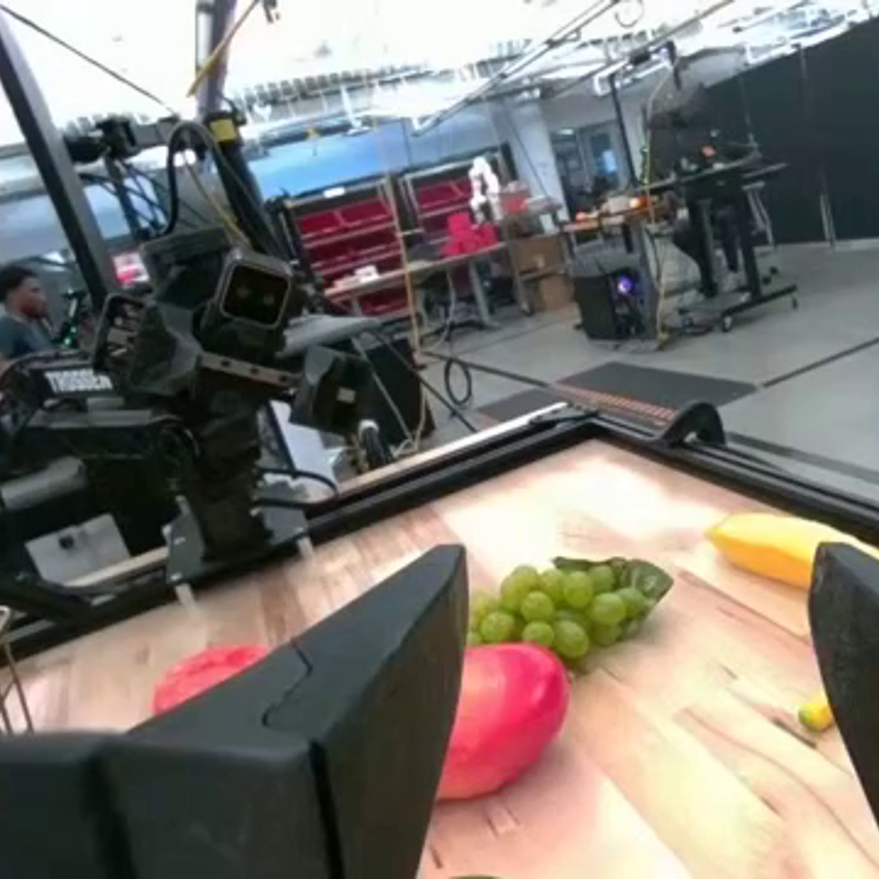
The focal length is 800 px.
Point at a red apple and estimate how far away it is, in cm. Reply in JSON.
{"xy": [511, 711], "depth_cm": 35.2}
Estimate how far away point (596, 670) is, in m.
0.436
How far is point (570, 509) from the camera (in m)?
0.655
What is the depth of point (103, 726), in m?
0.513
